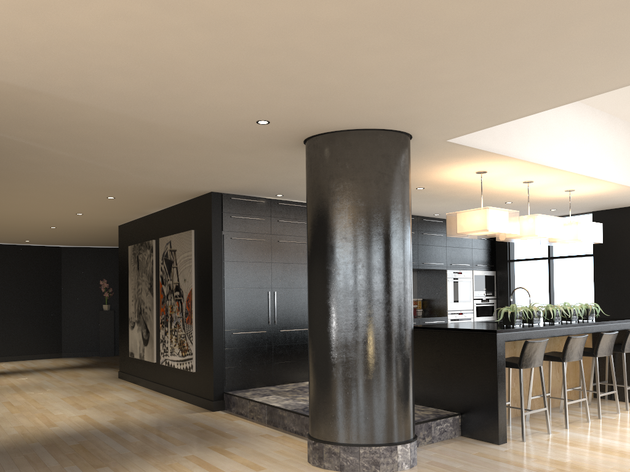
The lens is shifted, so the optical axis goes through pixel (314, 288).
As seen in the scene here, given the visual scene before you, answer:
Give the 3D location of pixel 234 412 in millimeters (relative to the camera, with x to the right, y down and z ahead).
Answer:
(-973, 1513, 6583)

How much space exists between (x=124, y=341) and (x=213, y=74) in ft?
23.4

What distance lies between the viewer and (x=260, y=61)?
3.07m

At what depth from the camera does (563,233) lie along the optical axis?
6375mm

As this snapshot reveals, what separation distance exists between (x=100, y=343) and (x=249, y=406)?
8.37m

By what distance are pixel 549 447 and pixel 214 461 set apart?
9.85 ft

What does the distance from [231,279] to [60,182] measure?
7.35 ft

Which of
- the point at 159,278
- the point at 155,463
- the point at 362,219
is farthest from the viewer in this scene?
the point at 159,278

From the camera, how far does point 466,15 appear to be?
260cm

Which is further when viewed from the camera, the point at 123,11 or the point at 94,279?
the point at 94,279

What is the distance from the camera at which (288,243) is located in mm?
7419

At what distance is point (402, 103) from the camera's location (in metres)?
3.78

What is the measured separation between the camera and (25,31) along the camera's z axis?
2701mm

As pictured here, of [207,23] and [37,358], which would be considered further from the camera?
[37,358]

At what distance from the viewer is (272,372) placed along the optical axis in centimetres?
722

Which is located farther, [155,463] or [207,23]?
[155,463]

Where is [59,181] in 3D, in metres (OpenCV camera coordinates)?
(-2.87, -1.20, 6.10)

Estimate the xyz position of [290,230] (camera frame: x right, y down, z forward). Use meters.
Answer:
(-0.34, -0.79, 7.44)

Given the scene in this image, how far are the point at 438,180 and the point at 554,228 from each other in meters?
1.43

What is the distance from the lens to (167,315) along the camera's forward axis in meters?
7.82

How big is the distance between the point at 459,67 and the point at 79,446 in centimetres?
464

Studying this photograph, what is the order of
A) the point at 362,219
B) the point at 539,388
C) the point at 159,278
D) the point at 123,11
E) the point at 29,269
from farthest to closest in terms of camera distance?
the point at 29,269, the point at 159,278, the point at 539,388, the point at 362,219, the point at 123,11

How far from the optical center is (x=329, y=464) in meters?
4.38
